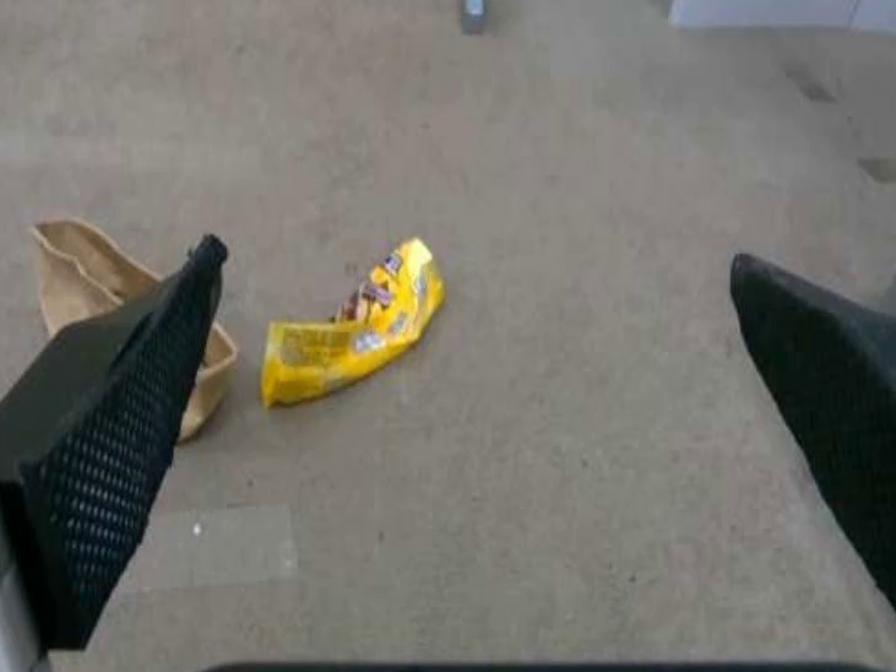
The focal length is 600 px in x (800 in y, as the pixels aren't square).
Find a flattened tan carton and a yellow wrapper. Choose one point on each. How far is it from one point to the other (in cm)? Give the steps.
Flattened tan carton: pixel (90, 276), depth ≈ 50.4 cm
Yellow wrapper: pixel (354, 324), depth ≈ 53.5 cm
Gap across the image ≈ 22.1 cm
Depth gap = 53.5 − 50.4 = 3.1 cm
Distance = √(gap across the image² + depth gap²) = √(22.1² + 3.1²) = 22.3 cm
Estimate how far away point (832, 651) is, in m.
0.431
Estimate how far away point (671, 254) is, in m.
0.694
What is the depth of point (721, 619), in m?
0.436
